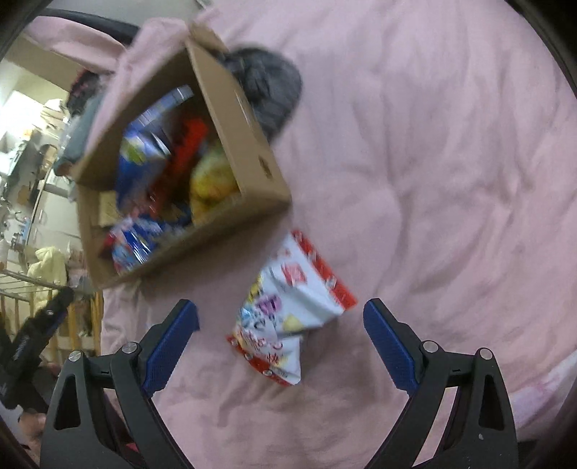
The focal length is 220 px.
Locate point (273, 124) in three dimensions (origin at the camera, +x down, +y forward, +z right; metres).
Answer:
(-0.133, 0.234, -0.007)

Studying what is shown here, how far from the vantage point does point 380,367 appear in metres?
0.135

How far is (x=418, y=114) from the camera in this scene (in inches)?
6.25

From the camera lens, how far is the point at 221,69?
0.190 m

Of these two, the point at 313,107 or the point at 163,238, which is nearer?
the point at 163,238

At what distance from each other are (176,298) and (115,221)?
15.9cm

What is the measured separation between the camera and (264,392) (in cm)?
17.2

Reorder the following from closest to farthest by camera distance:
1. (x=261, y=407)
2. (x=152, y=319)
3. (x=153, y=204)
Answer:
1. (x=261, y=407)
2. (x=153, y=204)
3. (x=152, y=319)

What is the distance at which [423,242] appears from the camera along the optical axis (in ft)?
0.462

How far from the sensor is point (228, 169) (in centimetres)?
17.8

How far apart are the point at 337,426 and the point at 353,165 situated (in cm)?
23.3

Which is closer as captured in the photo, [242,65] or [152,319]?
[242,65]

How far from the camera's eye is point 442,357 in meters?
0.058

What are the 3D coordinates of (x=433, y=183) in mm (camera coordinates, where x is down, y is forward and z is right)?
(-44, 141, 122)

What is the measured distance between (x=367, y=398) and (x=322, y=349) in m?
0.058

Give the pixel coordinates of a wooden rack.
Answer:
[43, 292]

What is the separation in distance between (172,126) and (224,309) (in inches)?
7.33

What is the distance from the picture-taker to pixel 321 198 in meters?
0.197
